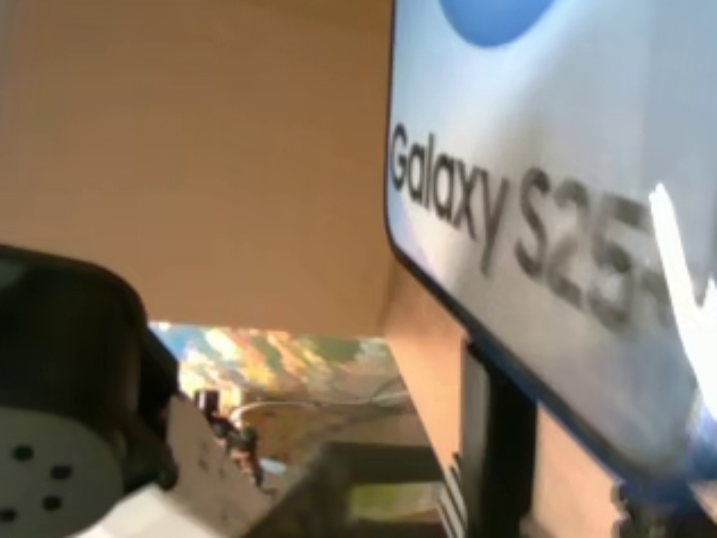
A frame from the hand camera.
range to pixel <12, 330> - 273 millimeters
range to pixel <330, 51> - 796 millimeters
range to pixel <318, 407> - 2681 millimeters
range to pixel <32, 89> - 770 millimeters
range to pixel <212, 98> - 797 millimeters
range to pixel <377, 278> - 911 millimeters
